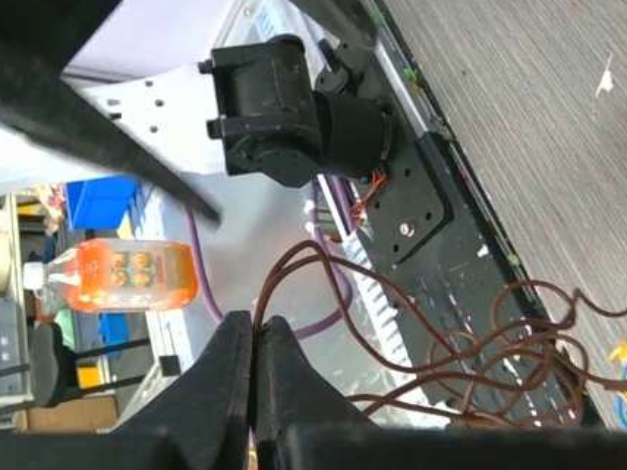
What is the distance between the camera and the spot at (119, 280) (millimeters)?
about 708 mm
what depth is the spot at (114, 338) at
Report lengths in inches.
about 93.1 in
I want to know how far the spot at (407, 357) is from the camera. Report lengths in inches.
about 18.7 in
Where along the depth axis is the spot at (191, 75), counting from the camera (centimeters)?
about 41.5 cm
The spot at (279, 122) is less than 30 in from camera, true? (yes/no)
yes
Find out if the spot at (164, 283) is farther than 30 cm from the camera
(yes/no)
yes
